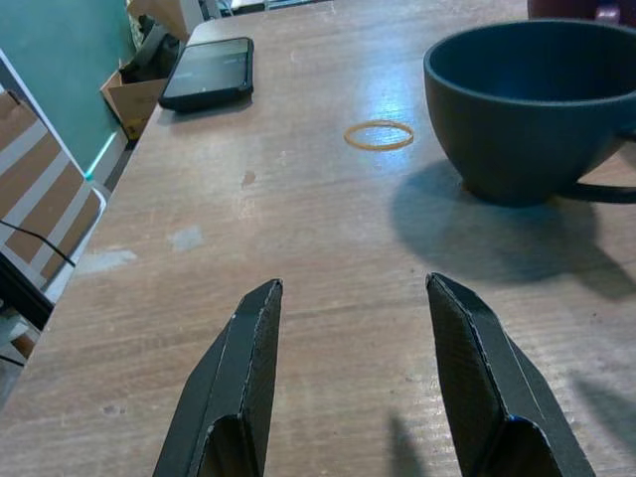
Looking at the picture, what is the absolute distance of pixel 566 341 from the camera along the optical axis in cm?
14.3

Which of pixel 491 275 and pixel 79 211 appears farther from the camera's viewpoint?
pixel 79 211

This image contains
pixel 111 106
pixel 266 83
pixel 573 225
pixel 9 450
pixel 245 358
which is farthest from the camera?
pixel 111 106

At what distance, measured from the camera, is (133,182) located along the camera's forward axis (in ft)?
0.883

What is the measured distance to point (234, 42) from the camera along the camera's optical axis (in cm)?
42.8

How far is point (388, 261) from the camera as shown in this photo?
0.601 ft

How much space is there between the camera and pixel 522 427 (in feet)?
0.207

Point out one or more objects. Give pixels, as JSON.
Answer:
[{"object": "thin rubber band", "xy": [379, 134]}]

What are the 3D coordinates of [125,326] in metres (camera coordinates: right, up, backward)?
(-0.087, -0.040, -0.178)

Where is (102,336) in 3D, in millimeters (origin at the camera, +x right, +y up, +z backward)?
(-96, -44, -176)

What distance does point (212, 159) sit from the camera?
0.904 ft

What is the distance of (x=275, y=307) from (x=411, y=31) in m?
0.399

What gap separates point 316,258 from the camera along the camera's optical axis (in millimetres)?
192

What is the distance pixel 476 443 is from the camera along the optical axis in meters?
0.071

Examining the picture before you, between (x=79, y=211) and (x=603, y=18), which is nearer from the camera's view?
(x=603, y=18)

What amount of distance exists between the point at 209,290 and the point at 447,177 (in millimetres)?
142

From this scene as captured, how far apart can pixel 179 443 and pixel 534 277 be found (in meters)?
0.153

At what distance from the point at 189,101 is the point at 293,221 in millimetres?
180
